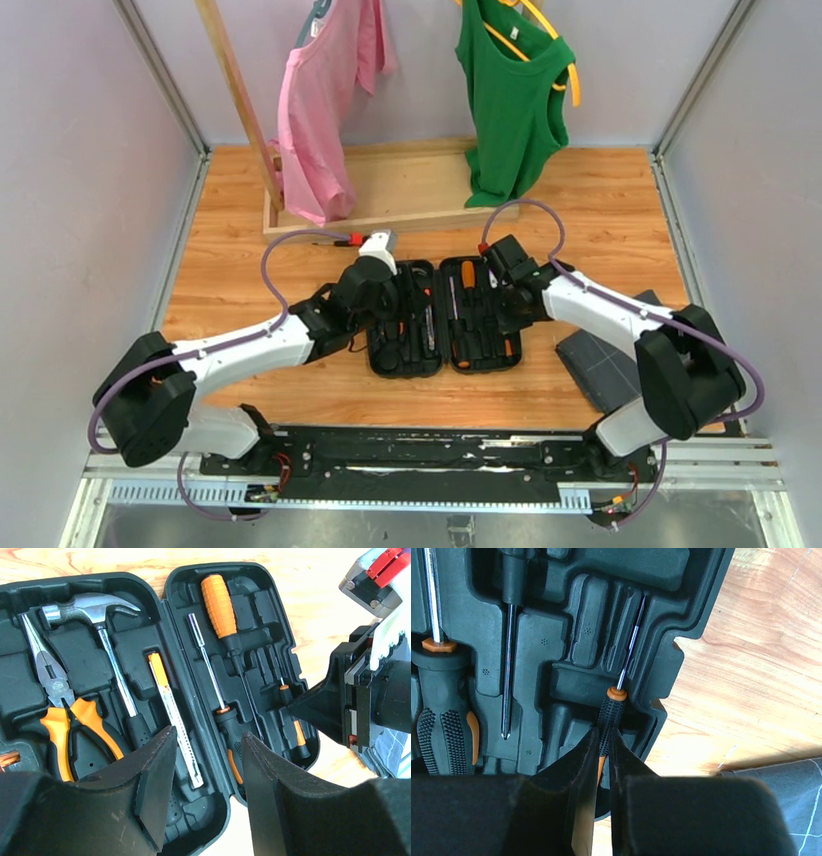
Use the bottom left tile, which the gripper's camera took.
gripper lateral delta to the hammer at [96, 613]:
93 millimeters to the left
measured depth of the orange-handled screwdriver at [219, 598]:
253 millimeters
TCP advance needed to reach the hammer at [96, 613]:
101 millimeters
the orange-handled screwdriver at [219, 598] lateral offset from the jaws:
7 millimeters to the right
